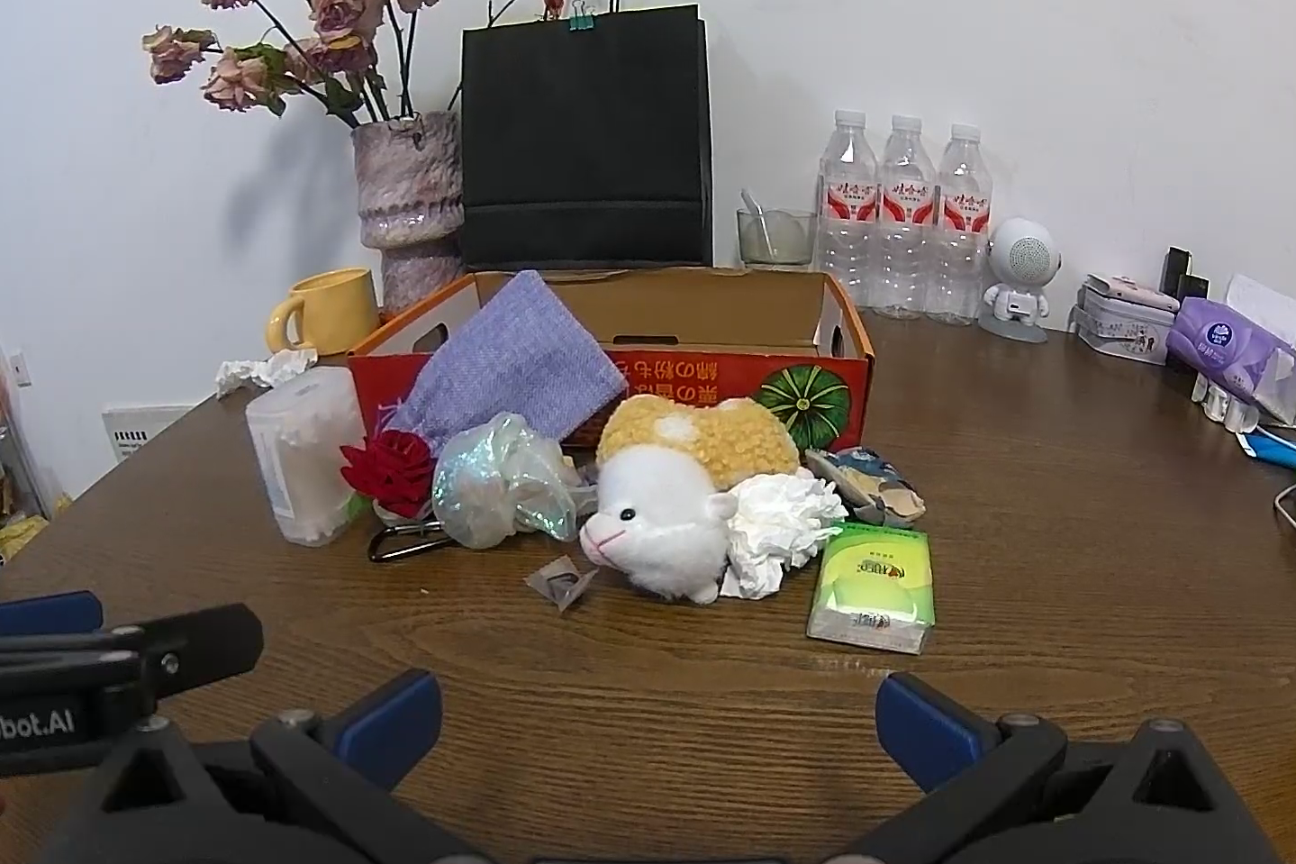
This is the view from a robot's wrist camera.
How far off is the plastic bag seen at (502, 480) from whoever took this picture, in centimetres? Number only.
30.9
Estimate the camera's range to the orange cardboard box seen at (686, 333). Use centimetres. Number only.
59.8
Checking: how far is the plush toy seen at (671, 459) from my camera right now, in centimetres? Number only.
31.0
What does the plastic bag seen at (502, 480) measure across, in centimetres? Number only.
7.0
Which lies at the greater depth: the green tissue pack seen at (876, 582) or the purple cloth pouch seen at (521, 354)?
purple cloth pouch
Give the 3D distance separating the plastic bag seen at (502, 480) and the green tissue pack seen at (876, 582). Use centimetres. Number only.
17.6
